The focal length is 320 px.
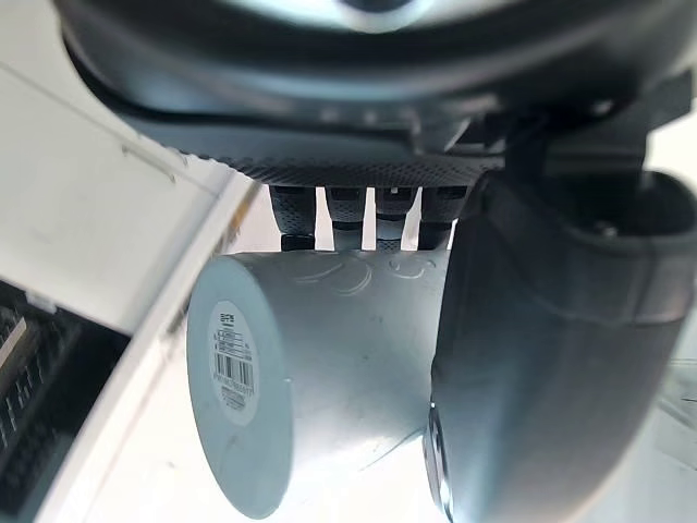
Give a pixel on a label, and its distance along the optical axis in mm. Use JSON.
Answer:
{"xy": [230, 359], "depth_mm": 95}

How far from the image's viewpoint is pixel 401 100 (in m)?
0.050

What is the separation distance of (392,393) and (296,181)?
0.063m

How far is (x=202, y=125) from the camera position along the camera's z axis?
0.058 m

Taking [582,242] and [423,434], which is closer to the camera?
[582,242]

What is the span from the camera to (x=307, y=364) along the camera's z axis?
0.258 ft

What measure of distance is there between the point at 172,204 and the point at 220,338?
0.904 meters

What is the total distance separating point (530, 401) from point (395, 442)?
0.045m

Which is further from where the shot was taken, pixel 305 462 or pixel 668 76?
pixel 305 462

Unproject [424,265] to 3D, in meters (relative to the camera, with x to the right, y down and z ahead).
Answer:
(0.021, -0.004, 0.111)

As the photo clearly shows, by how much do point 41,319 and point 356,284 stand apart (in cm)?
96.9

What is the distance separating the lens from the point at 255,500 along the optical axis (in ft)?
0.291

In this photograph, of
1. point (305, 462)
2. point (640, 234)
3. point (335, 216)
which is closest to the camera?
point (640, 234)

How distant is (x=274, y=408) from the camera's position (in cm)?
8.0

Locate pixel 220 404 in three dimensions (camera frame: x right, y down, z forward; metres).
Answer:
(-0.044, 0.039, 0.100)

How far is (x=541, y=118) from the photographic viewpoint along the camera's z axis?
5.1cm

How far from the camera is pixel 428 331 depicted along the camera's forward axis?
0.094 meters

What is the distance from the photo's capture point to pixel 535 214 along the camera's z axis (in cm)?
4.6
